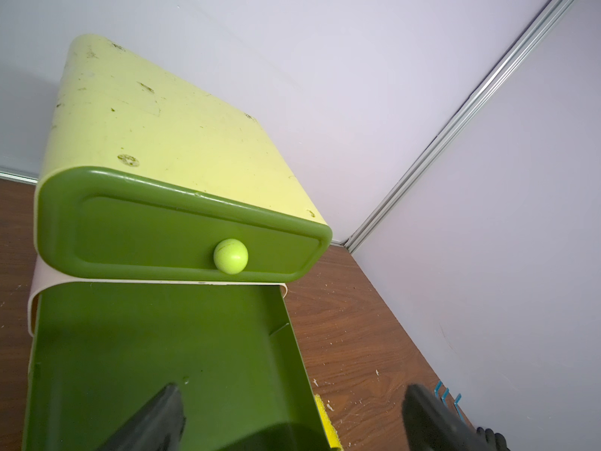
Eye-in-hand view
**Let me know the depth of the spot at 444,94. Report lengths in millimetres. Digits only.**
628

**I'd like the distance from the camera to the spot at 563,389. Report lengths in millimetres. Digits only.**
497

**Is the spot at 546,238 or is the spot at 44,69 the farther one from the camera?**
spot at 546,238

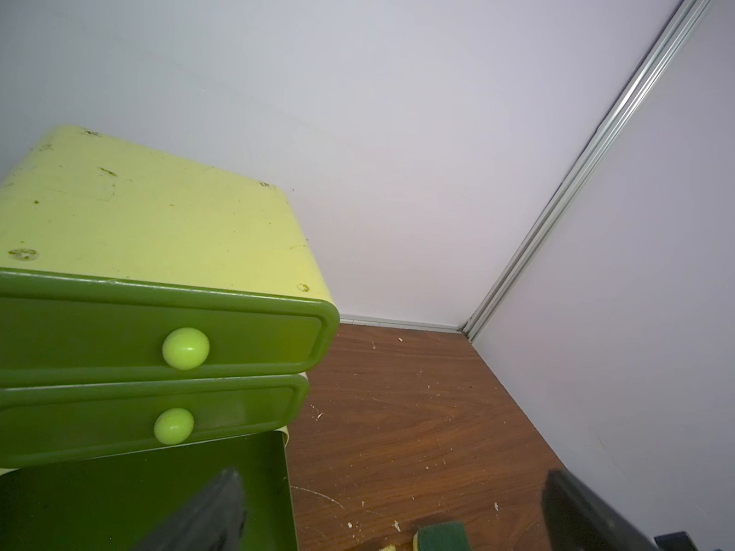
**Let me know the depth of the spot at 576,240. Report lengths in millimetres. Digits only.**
608

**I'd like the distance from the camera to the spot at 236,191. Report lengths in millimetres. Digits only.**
303

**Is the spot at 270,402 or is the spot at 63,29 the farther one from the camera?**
spot at 63,29

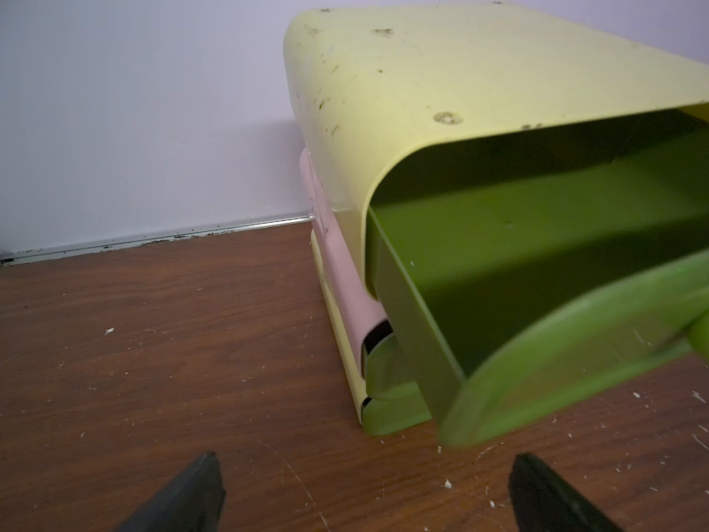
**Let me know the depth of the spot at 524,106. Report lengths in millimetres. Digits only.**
107

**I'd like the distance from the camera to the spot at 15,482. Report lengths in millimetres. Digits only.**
228

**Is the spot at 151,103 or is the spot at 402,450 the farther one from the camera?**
spot at 151,103

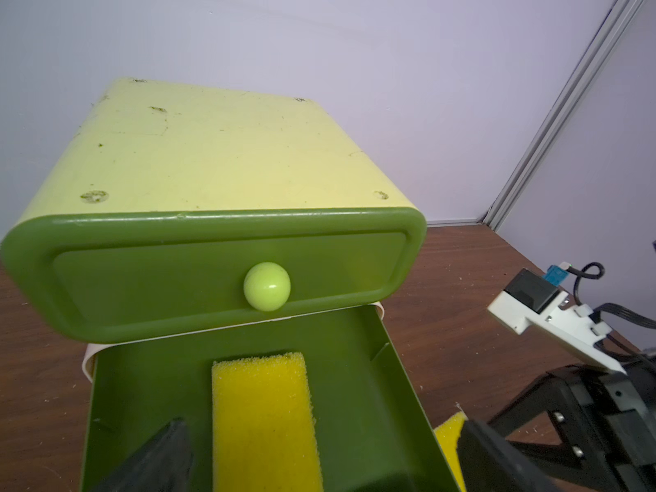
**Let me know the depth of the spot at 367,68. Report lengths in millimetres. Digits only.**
416

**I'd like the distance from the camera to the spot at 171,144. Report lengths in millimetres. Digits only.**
165

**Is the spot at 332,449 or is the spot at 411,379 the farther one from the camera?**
spot at 411,379

